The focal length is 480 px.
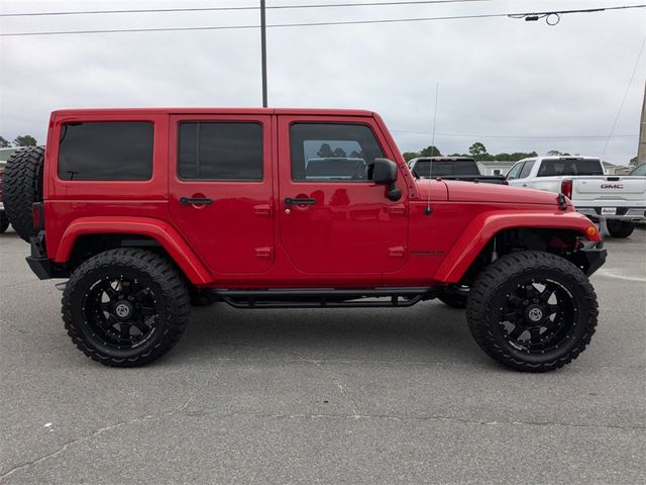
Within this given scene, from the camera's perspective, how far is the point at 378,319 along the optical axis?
15.9 feet

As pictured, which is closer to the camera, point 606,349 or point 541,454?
point 541,454

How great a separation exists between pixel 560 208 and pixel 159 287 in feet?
10.1

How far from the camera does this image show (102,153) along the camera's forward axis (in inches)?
141

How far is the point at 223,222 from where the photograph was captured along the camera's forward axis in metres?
3.55

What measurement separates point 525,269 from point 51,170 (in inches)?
141

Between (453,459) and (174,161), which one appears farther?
(174,161)

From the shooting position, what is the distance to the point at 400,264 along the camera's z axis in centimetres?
364

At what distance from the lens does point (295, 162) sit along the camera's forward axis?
3.61m

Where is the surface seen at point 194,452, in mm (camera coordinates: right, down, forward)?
(-671, 1092, 2484)

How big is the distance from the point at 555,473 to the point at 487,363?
4.63ft

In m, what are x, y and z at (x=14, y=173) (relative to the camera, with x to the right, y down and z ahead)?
(-2.43, -0.55, 3.76)

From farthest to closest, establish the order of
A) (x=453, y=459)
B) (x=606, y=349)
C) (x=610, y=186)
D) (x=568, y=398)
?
(x=610, y=186) → (x=606, y=349) → (x=568, y=398) → (x=453, y=459)

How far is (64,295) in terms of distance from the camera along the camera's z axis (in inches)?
139

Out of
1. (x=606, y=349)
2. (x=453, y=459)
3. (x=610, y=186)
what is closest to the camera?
(x=453, y=459)

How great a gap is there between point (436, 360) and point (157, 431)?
2.13 metres

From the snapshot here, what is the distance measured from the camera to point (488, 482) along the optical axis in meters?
2.24

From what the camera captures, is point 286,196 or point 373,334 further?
point 373,334

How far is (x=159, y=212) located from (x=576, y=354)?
3.24 meters

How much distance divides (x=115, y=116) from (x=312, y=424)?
8.62ft

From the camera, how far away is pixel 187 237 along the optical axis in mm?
3582

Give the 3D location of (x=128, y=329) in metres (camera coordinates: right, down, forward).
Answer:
(-1.48, 0.67, 3.64)

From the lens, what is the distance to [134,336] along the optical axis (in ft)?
12.0
